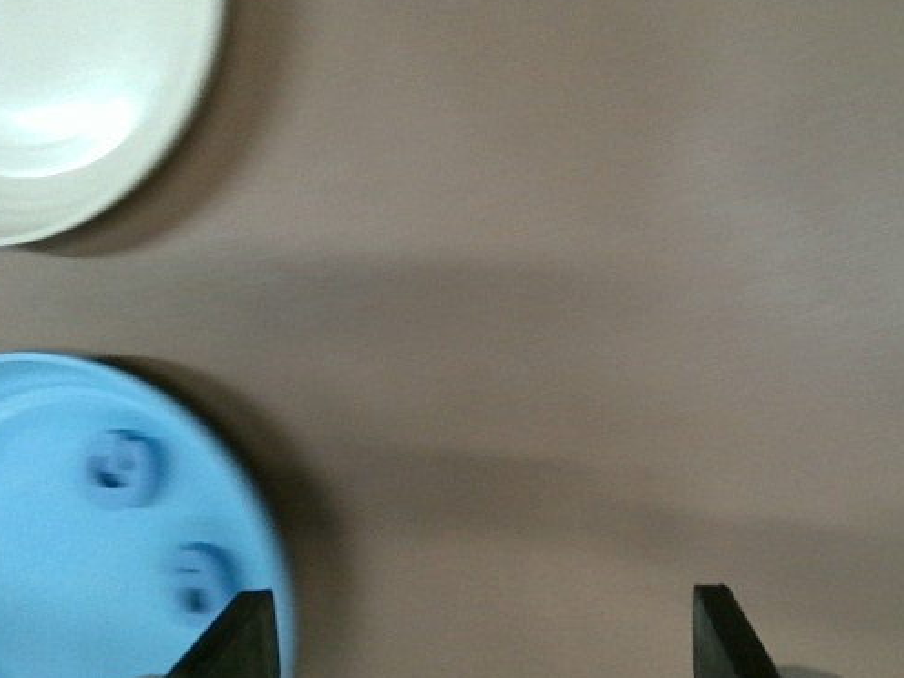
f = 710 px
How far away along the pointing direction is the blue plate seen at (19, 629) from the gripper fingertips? Approximately 12.6 cm.
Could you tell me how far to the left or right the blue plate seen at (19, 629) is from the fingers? Probably 20.6 cm left.
